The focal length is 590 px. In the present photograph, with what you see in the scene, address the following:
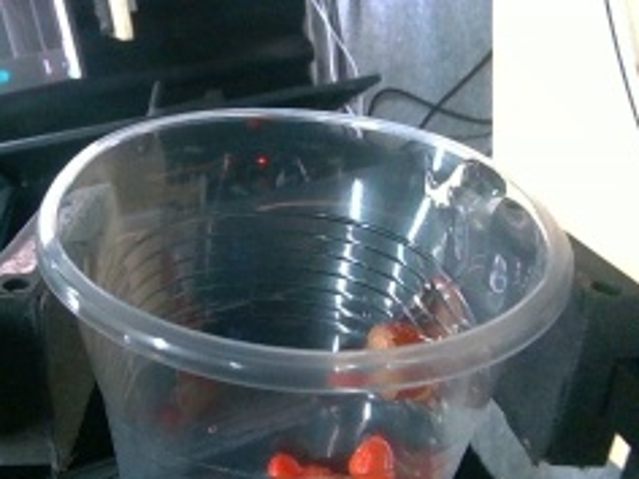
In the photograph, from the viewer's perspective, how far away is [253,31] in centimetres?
200.2

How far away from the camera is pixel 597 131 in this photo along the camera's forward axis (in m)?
0.34

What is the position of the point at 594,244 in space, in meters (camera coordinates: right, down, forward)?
(0.155, 0.003, 0.365)

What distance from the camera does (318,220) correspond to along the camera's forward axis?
0.442 feet

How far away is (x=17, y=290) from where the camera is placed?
7.0 centimetres

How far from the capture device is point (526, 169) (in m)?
0.40

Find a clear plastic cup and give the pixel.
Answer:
(304,320)

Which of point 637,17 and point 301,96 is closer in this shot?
point 637,17

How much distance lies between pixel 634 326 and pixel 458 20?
143.3 cm

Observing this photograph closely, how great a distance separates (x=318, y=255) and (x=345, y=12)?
6.118ft

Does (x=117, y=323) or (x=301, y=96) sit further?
(x=301, y=96)

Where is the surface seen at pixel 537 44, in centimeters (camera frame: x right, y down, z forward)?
(12.6, -11.5, 36.3)

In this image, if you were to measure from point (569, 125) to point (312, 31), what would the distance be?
6.015 ft

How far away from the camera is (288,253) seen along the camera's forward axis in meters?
0.14

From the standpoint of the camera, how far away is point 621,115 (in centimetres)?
32.5

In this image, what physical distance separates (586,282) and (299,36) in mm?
2115

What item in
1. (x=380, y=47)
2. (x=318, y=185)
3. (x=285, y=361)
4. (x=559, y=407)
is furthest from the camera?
(x=380, y=47)

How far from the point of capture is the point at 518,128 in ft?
1.30
